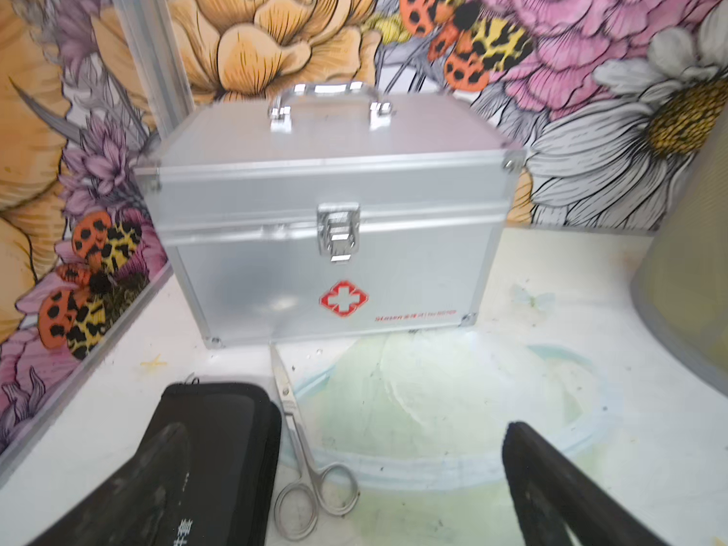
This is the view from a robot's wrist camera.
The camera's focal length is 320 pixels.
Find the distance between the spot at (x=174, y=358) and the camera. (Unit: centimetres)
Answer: approximately 28.2 cm
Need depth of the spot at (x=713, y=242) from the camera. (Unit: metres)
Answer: approximately 0.263 m
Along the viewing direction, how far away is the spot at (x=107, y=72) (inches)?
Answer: approximately 11.8 in
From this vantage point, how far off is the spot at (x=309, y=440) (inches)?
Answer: approximately 9.0 in
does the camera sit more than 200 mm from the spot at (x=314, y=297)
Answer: yes
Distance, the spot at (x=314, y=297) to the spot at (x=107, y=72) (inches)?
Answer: approximately 11.6 in
